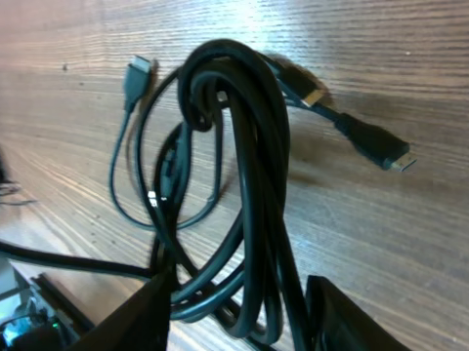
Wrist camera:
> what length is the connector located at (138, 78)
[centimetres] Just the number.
5.1
